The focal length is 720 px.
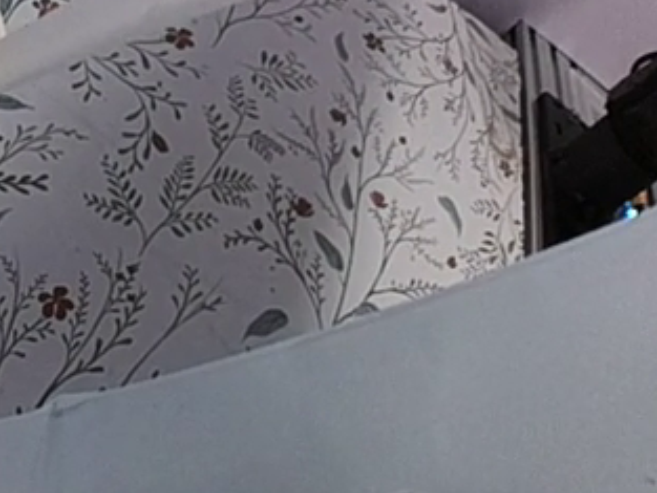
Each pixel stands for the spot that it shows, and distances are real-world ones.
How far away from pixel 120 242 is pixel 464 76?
13.42 inches

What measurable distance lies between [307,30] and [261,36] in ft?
0.143

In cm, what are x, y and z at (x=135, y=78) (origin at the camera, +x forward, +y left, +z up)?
(33.9, 9.5, 8.3)

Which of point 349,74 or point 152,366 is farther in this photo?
point 349,74

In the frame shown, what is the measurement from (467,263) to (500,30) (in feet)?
1.196

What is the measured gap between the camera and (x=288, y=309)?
324 mm

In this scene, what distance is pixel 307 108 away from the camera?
406 mm

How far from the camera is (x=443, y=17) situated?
572 mm

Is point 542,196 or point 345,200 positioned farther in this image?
point 542,196

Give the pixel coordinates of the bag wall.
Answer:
(362, 397)

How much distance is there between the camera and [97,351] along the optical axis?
0.850 feet

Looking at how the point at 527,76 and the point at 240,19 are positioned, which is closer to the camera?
the point at 240,19

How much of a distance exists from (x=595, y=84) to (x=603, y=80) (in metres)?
0.022

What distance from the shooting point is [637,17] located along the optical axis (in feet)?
2.167

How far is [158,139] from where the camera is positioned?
12.90 inches

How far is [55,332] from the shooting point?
252 millimetres

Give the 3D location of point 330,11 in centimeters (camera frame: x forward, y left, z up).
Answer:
(47.5, -0.4, 16.1)

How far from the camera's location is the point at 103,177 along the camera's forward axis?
0.981ft
